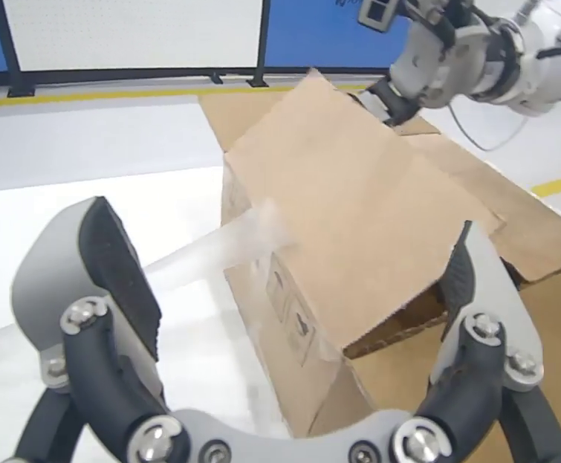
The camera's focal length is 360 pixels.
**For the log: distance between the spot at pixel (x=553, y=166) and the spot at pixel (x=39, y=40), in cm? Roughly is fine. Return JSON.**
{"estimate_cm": 336}

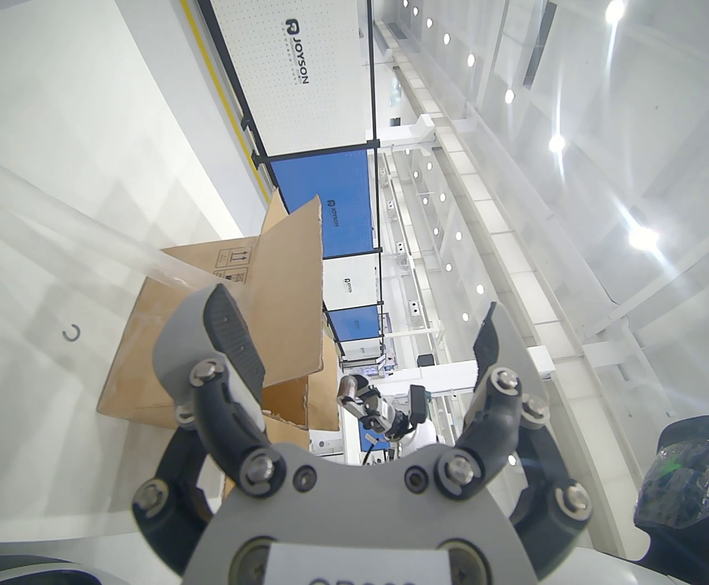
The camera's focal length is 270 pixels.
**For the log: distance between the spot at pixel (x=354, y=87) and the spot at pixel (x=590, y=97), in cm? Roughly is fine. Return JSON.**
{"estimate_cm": 343}

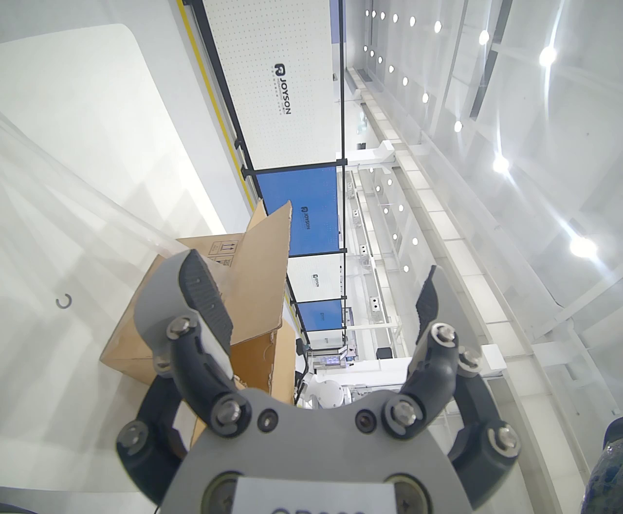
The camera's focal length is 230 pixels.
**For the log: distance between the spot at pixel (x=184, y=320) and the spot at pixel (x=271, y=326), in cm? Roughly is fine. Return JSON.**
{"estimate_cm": 19}

